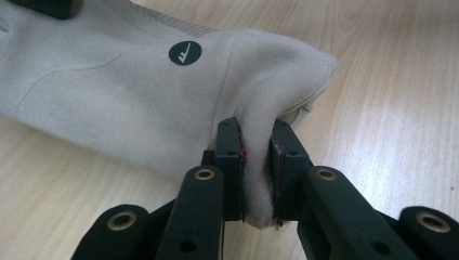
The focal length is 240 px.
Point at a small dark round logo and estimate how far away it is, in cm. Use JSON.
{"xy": [185, 51], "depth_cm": 13.3}
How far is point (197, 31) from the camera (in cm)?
14.9
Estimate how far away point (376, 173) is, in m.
0.135
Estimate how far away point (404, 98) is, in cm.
15.3
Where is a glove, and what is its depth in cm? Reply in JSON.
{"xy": [125, 78], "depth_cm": 12.5}
